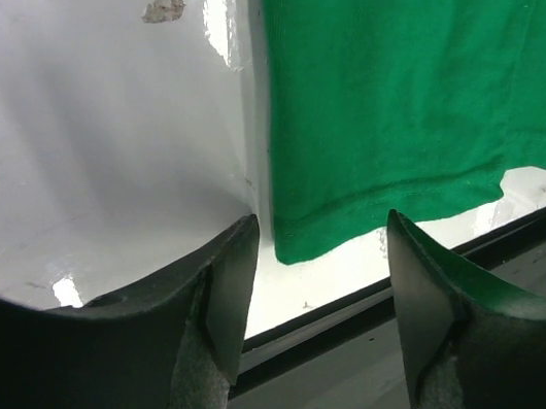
[INFO] lateral correction for the green cloth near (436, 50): right
[INFO] viewer distance to the green cloth: 152 millimeters
